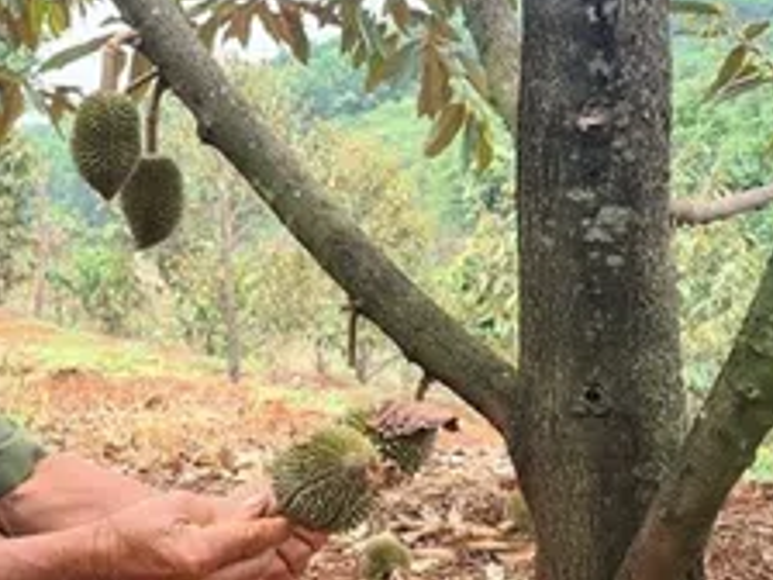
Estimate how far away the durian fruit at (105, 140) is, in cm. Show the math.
Opposite edges: (108, 92), (109, 201)
True size ≈ 15.0 cm
Apparent size = √((109 − 108)² + (201 − 92)²) = 109 px
Focal length ≈ 1520 px
Distance = focal length × true size / apparent size = 1520 × 15.0 / 109 = 209.2 cm
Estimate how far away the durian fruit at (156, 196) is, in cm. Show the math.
Opposite edges: (151, 154), (151, 248)
True size ≈ 13.7 cm
Apparent size = 248 − 154 = 94 px
Distance = focal length × true size / apparent size = 1520 × 13.7 / 94 = 221.5 cm
